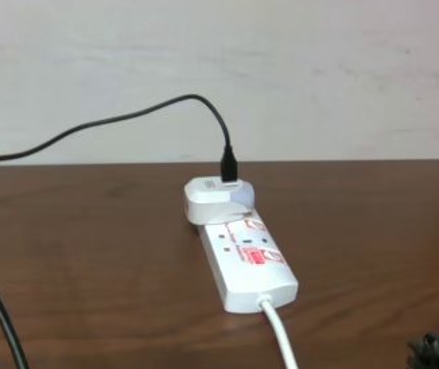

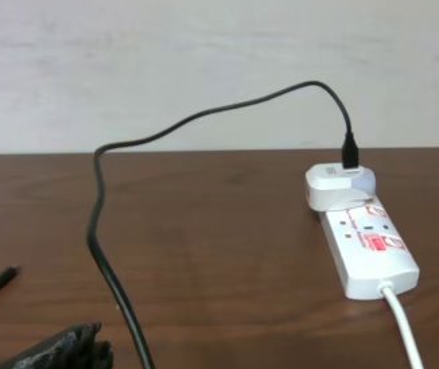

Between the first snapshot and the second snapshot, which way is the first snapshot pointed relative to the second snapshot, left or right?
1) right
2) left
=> 1
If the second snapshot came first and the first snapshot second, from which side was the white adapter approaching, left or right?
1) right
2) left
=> 1
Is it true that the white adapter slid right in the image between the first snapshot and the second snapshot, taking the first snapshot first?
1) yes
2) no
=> 1
